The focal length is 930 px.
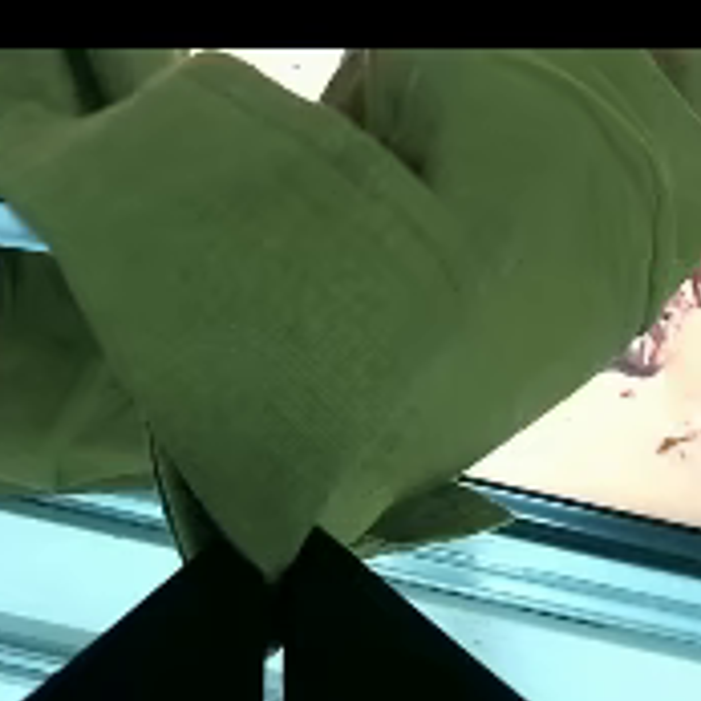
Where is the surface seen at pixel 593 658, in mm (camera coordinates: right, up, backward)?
(136, -172, -520)

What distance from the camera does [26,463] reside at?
466 millimetres

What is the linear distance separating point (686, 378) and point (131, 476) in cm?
28.9

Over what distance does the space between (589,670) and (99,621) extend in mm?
279

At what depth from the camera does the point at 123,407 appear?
471mm

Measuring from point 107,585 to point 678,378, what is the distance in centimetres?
32.5

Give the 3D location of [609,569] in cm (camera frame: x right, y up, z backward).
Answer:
(14.1, -11.9, -51.1)

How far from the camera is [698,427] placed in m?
0.496

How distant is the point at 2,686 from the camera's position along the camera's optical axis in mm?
520

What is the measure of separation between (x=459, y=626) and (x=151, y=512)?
18.3 centimetres

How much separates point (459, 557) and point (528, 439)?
0.075m

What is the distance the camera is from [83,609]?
50.8cm

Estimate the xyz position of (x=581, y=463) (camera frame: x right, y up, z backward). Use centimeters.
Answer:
(12.1, -6.0, -50.0)

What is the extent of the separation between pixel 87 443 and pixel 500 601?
24.2cm

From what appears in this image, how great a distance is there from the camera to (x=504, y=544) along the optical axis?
1.667 ft

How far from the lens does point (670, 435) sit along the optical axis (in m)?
0.497

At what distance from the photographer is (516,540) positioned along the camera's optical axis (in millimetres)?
508

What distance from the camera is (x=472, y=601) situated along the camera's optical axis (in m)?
0.513
